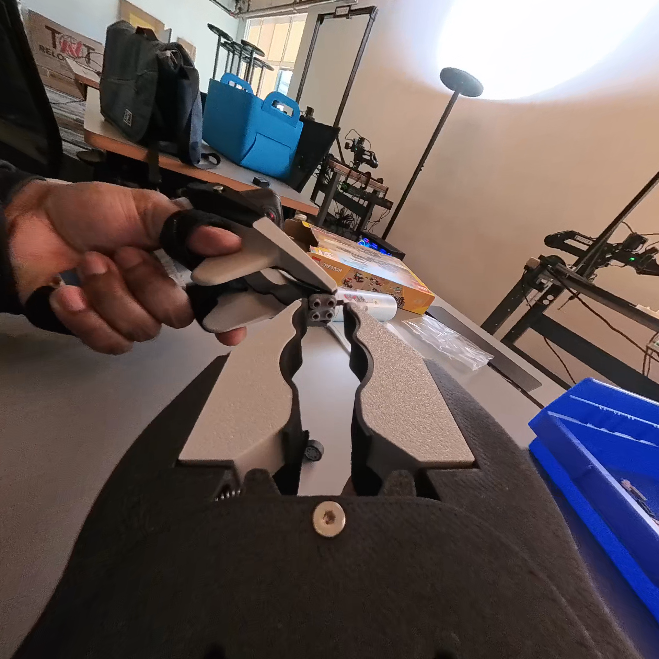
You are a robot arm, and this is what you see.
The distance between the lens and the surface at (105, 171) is 0.882 metres.
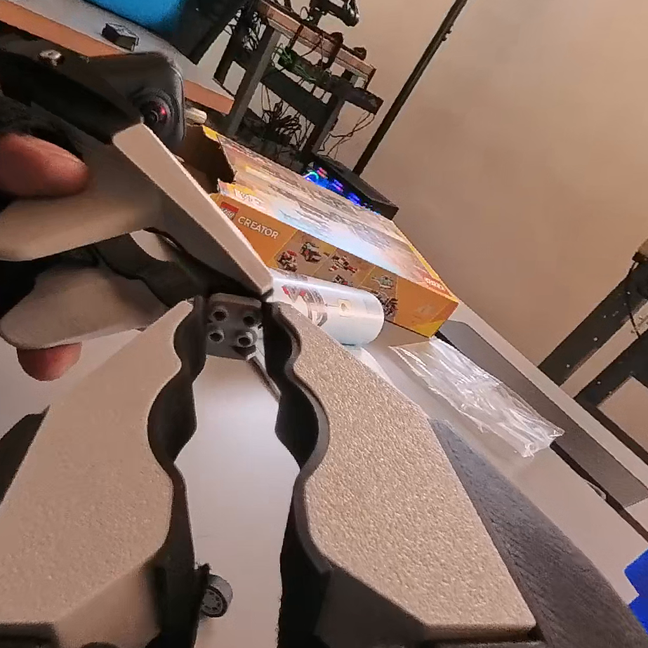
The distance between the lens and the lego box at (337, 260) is 0.507 metres.
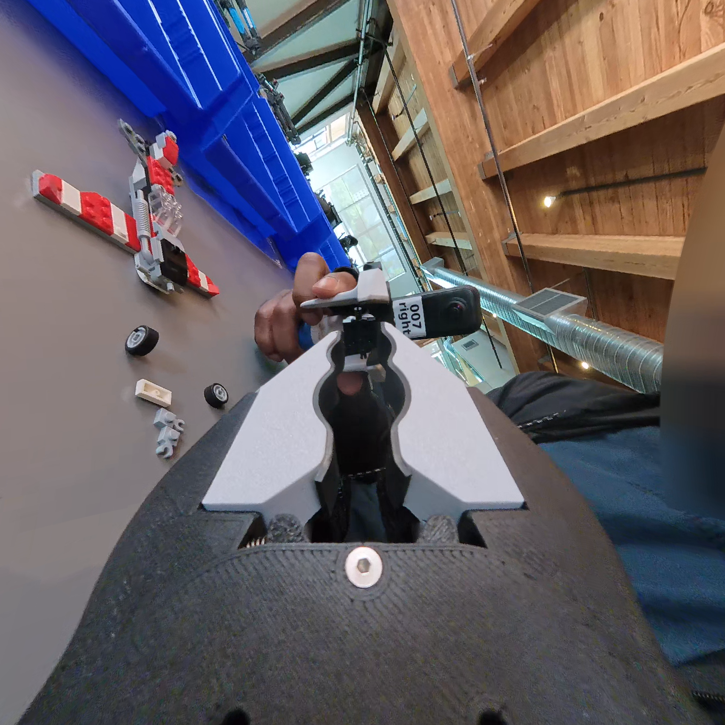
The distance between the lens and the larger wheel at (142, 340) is 0.146 metres.
